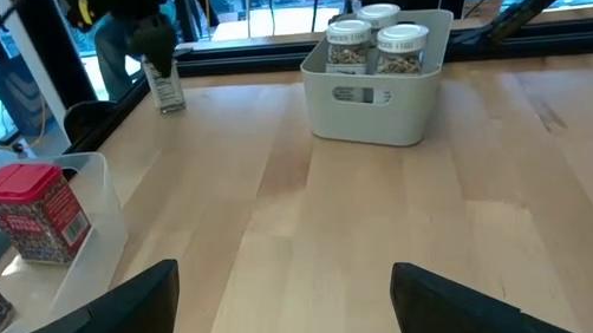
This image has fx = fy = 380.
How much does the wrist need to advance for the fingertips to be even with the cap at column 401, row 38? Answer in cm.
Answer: About 27.9 centimetres.
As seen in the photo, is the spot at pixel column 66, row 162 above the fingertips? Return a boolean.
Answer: True.
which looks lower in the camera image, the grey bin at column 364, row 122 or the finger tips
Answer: The finger tips.
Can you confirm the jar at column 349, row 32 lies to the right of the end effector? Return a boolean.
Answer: True
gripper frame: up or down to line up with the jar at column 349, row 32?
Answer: Up.
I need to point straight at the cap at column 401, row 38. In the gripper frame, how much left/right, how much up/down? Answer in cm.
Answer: Right: 13.3 centimetres; up: 8.7 centimetres.
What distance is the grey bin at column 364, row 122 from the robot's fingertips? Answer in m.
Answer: About 0.334 metres.
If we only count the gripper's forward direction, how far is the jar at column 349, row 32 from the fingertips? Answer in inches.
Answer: About 12.7 inches.
